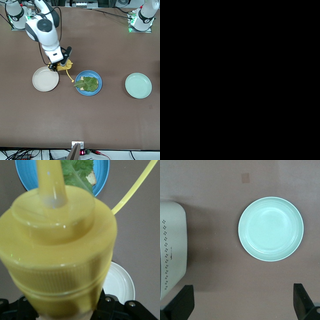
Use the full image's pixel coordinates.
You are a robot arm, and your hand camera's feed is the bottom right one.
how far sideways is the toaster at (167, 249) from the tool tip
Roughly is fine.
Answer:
Maybe 20 cm to the left.
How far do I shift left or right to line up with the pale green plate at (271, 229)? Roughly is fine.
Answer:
Something like 6 cm to the right.
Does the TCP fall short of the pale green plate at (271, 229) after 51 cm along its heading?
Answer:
no
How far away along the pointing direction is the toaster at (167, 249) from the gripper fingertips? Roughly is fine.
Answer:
Close to 23 cm.
